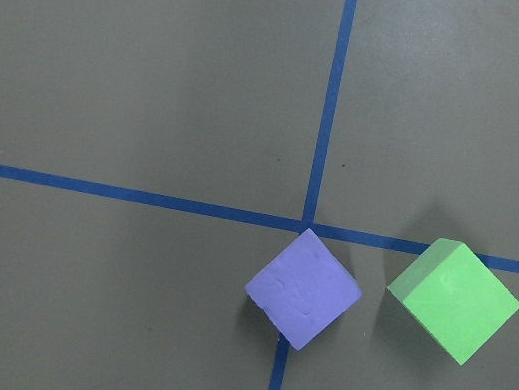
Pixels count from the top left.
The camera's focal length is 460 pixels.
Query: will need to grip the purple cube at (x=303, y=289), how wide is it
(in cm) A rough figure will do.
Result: roughly 6 cm
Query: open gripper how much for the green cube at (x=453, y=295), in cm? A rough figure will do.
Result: roughly 8 cm
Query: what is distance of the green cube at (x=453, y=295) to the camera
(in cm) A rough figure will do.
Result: roughly 32 cm
